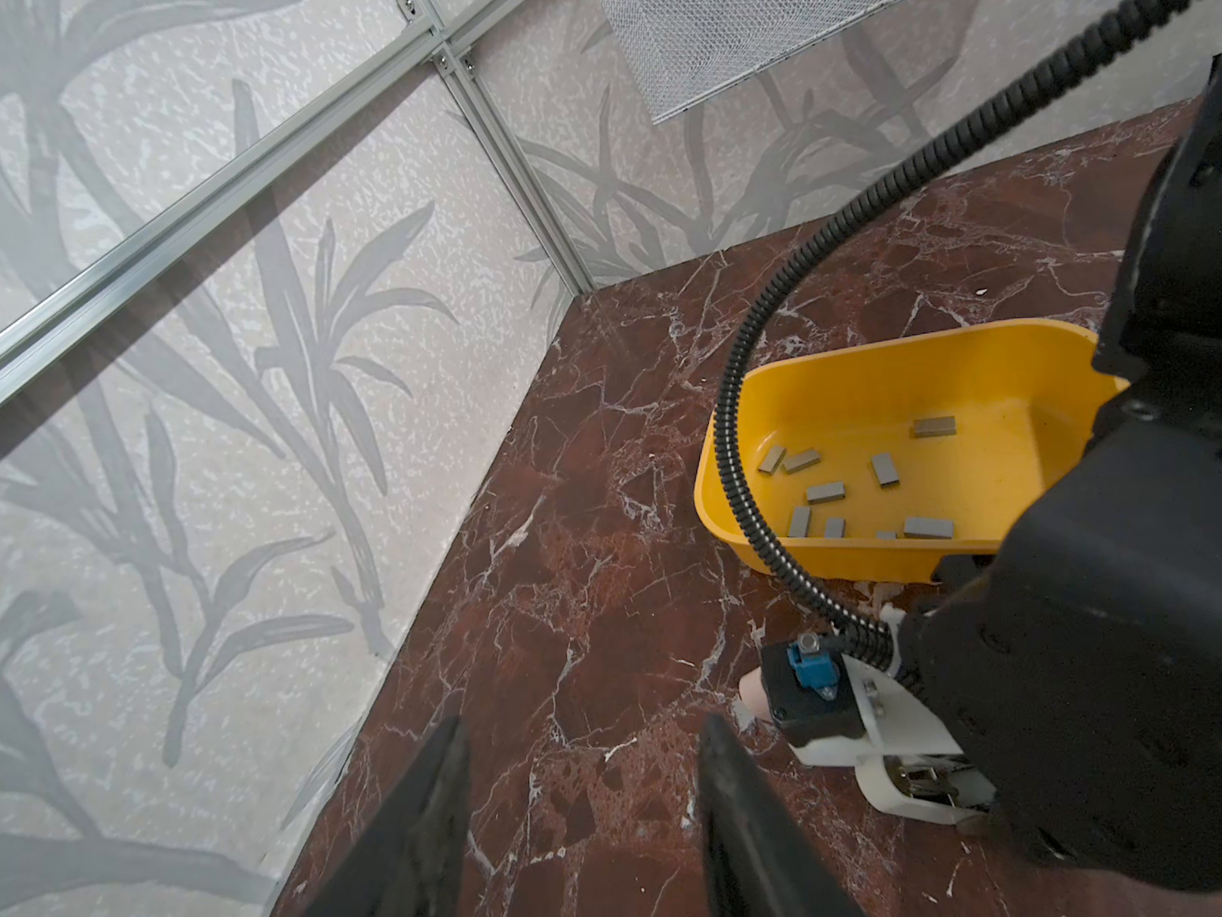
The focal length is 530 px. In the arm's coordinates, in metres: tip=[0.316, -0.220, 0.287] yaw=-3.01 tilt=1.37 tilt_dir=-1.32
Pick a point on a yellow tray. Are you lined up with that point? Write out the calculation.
Yellow tray: at (1007, 376)
Spot straight below the gripper: below the image
Offset right in the image: about 0.201 m
Offset up in the image: about 0.266 m
Image right, in the arm's axes = (cos(yaw), sin(yaw)) = (cos(-3.01), sin(-3.01)) = (-0.991, -0.131)
Image up, in the arm's axes = (-sin(yaw), cos(yaw)) = (0.131, -0.991)
Move = offset right * image right + offset up * image up = 0.201 * (-0.991, -0.131) + 0.266 * (0.131, -0.991) = (-0.164, -0.290) m
Target = tip + move = (0.316, -0.220) + (-0.164, -0.290) = (0.152, -0.510) m
Length of the move = sqrt((-0.164)^2 + (-0.290)^2) = 0.333 m
Lined up (within 0.02 m)? 0.333 >= 0.02, so no
